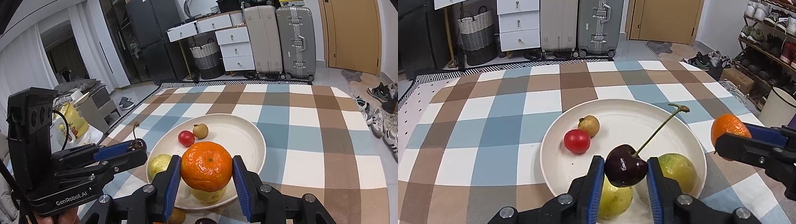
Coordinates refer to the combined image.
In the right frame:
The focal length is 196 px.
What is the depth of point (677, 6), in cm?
237.9
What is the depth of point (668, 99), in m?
0.429
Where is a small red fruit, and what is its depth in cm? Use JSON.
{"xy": [577, 140], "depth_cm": 25.8}
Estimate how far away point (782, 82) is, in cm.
127.5
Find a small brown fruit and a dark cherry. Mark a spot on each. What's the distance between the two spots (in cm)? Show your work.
Small brown fruit: at (590, 126), depth: about 28.1 cm
Dark cherry: at (626, 170), depth: about 11.0 cm
Offset in the image plane: about 5.3 cm
Depth offset = 28.1 - 11.0 = 17.1 cm
Total distance = sqrt(offset in the image plane^2 + depth offset^2) = sqrt(5.3^2 + 17.1^2) = 17.9 cm
